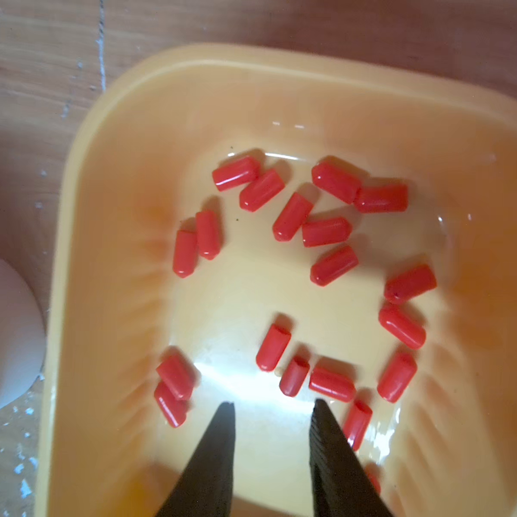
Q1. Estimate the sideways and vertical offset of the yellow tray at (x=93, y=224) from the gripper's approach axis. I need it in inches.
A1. 2.7in to the left / 1.9in up.

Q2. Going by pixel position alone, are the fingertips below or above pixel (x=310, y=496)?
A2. Above.

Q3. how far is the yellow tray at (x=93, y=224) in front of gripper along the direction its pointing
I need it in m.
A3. 0.039m.

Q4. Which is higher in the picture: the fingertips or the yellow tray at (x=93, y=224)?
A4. The yellow tray at (x=93, y=224).

